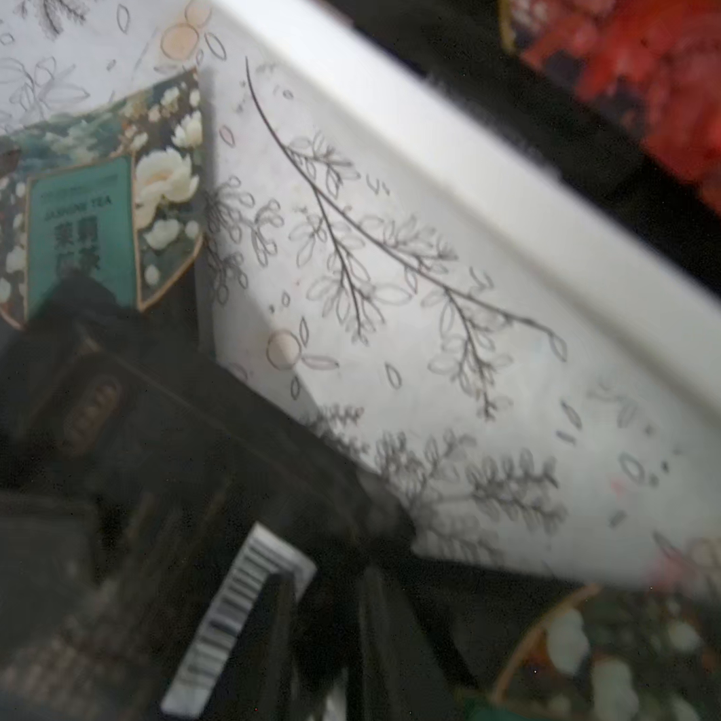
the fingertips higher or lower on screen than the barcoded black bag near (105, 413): Lower.
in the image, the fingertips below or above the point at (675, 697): Above.
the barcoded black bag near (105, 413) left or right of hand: Left.
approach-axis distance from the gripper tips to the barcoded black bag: 0.8 cm.
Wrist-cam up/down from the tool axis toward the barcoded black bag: Up.
